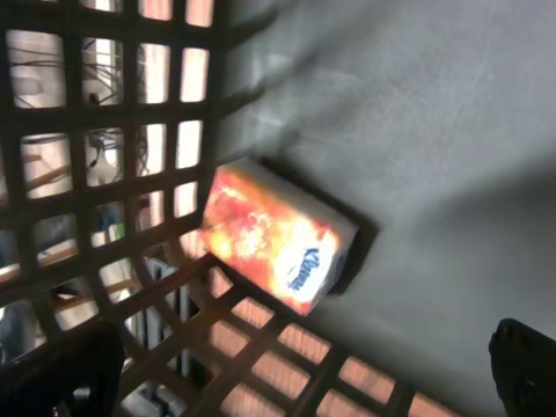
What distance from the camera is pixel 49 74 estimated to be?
13.6 cm

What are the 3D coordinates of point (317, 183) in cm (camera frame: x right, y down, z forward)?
(2.1, -1.3, 19.3)

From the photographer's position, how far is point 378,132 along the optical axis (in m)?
0.168

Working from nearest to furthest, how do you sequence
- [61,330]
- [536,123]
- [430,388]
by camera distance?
[536,123] → [61,330] → [430,388]

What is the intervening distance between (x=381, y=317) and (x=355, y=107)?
0.108 meters

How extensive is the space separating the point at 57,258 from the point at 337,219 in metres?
0.123

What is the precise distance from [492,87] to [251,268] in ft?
0.446

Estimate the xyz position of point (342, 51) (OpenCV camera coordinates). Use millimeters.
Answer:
(29, -70, 167)

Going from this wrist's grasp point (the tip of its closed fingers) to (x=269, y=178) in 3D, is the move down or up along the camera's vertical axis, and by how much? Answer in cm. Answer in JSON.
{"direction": "up", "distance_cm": 4.9}

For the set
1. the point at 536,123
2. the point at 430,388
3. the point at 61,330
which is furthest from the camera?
the point at 430,388

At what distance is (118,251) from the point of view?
0.186 m

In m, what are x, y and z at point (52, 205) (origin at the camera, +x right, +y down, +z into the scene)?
(-0.090, -0.001, 0.156)

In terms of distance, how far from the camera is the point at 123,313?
0.181m

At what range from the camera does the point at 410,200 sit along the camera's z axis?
0.169 m

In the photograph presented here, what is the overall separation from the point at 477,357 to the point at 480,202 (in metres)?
0.076

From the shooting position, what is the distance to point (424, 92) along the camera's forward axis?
0.502 feet

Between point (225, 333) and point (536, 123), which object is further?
point (225, 333)

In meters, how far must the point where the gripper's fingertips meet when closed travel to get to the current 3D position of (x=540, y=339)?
0.055

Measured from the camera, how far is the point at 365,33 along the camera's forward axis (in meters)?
0.159

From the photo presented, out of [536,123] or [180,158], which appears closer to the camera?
[536,123]

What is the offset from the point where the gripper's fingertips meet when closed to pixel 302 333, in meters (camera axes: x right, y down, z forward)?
(0.008, 0.033, 0.106)

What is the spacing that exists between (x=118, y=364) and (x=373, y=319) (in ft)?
0.441

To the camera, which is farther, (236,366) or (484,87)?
(236,366)

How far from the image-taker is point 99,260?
0.587 ft

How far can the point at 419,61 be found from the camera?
0.494ft

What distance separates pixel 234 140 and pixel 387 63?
92 mm

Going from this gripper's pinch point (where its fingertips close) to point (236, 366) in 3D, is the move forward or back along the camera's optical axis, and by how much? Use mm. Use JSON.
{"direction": "forward", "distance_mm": 84}
